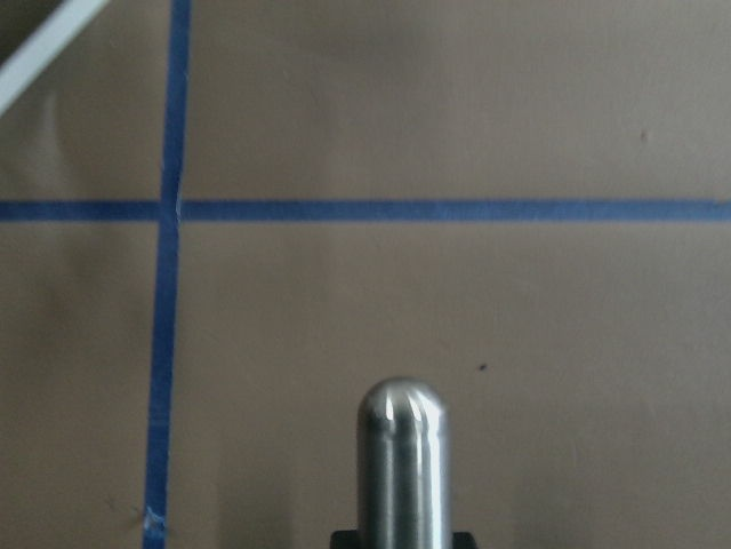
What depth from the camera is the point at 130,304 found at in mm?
233

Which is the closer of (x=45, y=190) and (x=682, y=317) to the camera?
(x=682, y=317)

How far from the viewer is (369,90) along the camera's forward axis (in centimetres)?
23.6

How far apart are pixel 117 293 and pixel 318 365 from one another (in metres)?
0.095

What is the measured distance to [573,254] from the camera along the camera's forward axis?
224mm

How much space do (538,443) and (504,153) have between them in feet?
0.402

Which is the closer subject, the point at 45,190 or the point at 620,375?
the point at 620,375

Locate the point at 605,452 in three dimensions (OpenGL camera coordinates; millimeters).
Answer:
(98, -71, -216)

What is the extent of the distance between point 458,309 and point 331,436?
2.97 inches

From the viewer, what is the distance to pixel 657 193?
224 millimetres

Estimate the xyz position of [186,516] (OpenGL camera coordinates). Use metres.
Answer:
(-0.076, -0.100, -0.223)

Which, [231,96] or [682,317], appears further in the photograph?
[231,96]

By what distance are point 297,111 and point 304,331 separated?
97 millimetres

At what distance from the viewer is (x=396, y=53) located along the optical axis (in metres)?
0.237

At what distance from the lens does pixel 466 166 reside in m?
0.230

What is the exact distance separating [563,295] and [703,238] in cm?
6.3

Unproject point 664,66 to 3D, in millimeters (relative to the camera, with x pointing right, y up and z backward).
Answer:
(129, 91, -229)

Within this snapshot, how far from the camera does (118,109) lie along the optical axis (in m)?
0.242

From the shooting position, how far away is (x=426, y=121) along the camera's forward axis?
23.3cm

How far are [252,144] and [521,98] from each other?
0.120m

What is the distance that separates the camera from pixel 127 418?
9.01 inches
